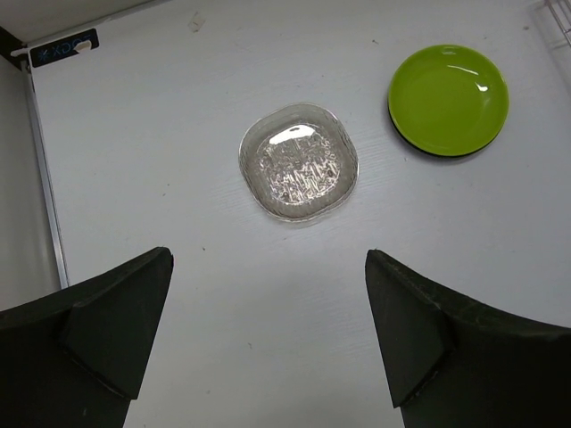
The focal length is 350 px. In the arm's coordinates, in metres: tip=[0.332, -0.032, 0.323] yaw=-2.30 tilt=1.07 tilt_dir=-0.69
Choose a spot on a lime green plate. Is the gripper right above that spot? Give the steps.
Lime green plate: at (449, 100)
Where the gripper would land: (291, 275)
Offset right in the picture ≈ 0.211 m
Offset up in the picture ≈ 0.229 m
Picture right, in the arm's axes = (cos(yaw), sin(yaw)) = (cos(-2.30), sin(-2.30)) = (-0.666, -0.746)
Picture up, in the arm's axes = (-sin(yaw), cos(yaw)) = (0.746, -0.666)
Move = offset right * picture right + offset up * picture up = 0.211 * (-0.666, -0.746) + 0.229 * (0.746, -0.666) = (0.030, -0.310) m
Target = tip + move = (0.332, -0.032) + (0.030, -0.310) = (0.362, -0.342) m
Length of the move = sqrt(0.030^2 + (-0.310)^2) = 0.311 m
Lined up (within 0.02 m)? 0.311 >= 0.02, so no
